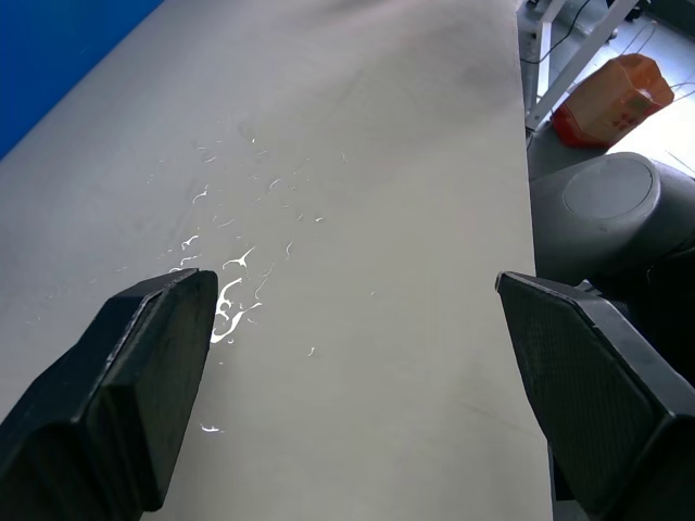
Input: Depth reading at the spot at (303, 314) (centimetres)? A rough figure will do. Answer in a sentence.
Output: The image puts the spot at (303, 314) at a depth of 13 cm.
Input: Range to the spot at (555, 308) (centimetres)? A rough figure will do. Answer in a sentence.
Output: From where the picture was taken, the spot at (555, 308) is about 8 cm away.
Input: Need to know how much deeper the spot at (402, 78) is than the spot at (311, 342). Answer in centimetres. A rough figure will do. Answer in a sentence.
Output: The distance from the camera to the spot at (402, 78) exceeds that to the spot at (311, 342) by 11 cm.
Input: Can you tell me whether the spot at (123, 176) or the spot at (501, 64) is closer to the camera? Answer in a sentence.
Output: Weighing the spot at (123, 176) against the spot at (501, 64) for camera distance, the nearer is the spot at (123, 176).
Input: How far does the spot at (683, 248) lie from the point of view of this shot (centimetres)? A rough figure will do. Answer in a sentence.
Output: Along the camera's viewing axis, the spot at (683, 248) is 29 cm out.
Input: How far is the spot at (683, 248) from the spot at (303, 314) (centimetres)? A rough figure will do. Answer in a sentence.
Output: The spot at (683, 248) and the spot at (303, 314) sit about 29 cm from each other.
